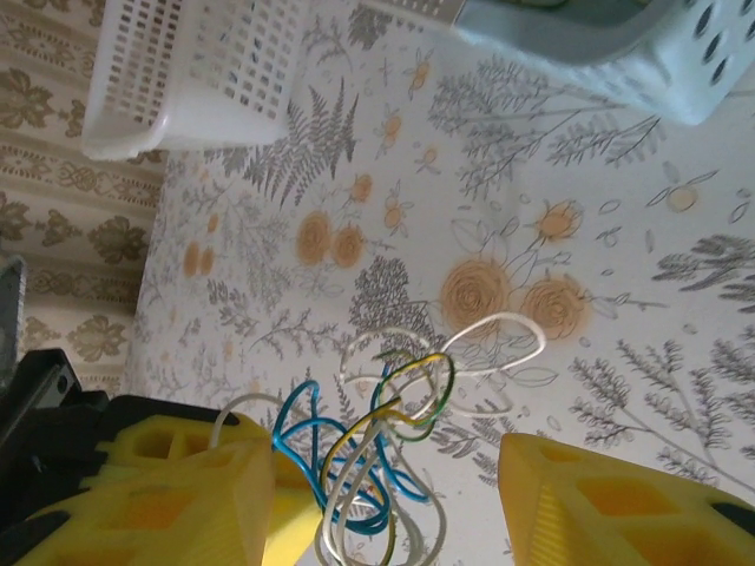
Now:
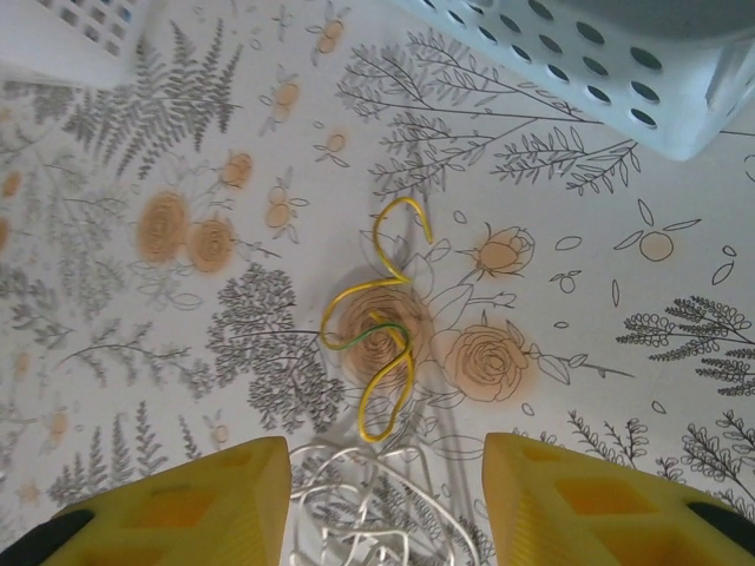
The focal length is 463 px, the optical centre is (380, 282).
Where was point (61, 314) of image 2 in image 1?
[251, 310]
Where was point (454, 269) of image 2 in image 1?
[523, 239]
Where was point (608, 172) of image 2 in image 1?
[638, 144]
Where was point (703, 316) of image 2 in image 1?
[724, 250]
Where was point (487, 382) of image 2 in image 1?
[552, 324]
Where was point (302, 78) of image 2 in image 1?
[402, 111]
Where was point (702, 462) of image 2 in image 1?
[728, 370]
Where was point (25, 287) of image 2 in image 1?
[226, 294]
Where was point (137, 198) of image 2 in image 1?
[294, 220]
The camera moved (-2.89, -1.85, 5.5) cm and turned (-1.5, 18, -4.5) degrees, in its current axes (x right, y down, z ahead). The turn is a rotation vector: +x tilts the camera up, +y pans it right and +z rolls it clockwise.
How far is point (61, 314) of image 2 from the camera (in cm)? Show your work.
Match in image 1: (251, 310)
Lens distortion: small
With the camera's turn undone = (251, 310) rotated by (1.5, -18, 4.5) degrees = (71, 283)
Disparity in y = 283 - 314 = -31 px
Pixels from centre = 283 - 282 = 1 px
Depth = (focal length × move down - pixels from centre × move ahead) / disparity = (463 × (-1.85) - 1 × 5.5) / (-31) = (-856.55 - 5.5) / (-31) = -862.05 / (-31) = 27.8 cm
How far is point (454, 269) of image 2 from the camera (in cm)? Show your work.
Match in image 1: (523, 239)
Lens distortion: small
With the camera's turn undone = (523, 239) rotated by (1.5, -18, 4.5) degrees = (377, 234)
Disparity in x = 377 - 454 = -77 px
Pixels from centre = 377 - 380 = -3 px
Depth = (focal length × move right - pixels from centre × move ahead) / disparity = (463 × (-2.89) - (-3) × 5.5) / (-77) = (-1338.07 - (-16.5)) / (-77) = -1321.57 / (-77) = 17.2 cm
